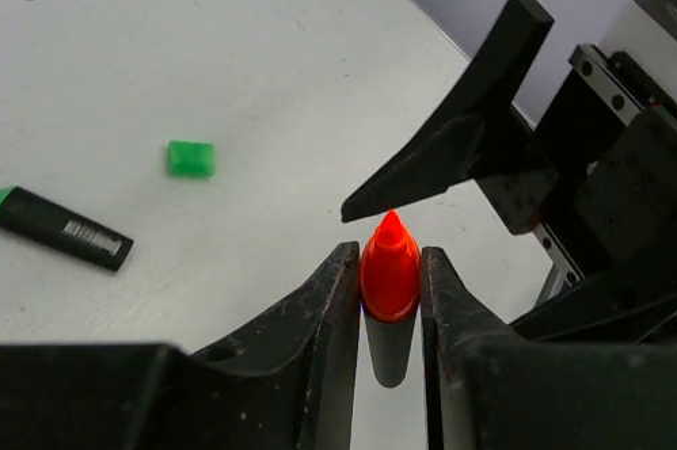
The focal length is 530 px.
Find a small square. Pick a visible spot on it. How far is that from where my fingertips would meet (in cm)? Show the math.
Where the fingertips would meet: pixel (392, 258), depth ≈ 14.9 cm
Small square: pixel (187, 159), depth ≈ 39.0 cm
Forward = object depth − fingertip depth = 39.0 − 14.9 = 24.1 cm
Right of the fingertips ≈ -15.9 cm
Down from the fingertips ≈ -4.6 cm
Distance = √(forward² + right² + down²) = √(24.1² + (-15.9)² + (-4.6)²) = 29.2 cm
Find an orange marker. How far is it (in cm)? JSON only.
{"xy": [390, 258], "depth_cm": 12.8}
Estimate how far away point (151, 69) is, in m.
0.422
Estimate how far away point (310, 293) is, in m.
0.103
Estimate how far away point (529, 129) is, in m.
0.245
